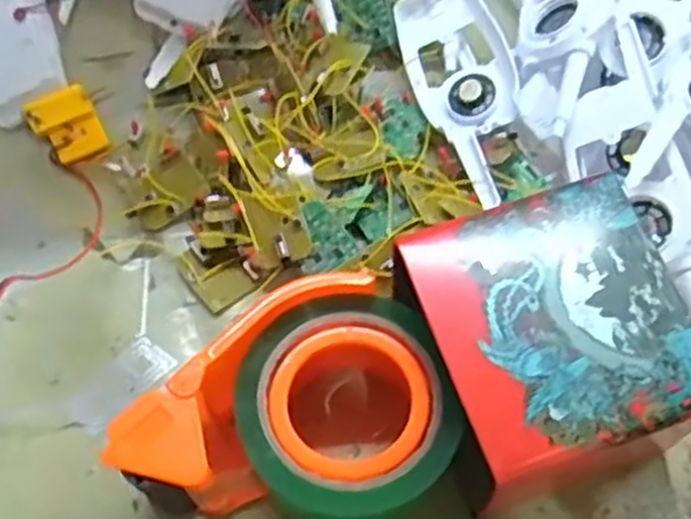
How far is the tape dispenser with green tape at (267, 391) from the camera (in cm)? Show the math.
Edge pixels: (108, 429), (470, 429)
Real span ≈ 17.1 cm
Apparent span = 470 − 108 = 362 px
Focal length ≈ 760 px
Distance = focal length × real span ÷ apparent span = 760 × 17.1 ÷ 362 = 35.9 cm
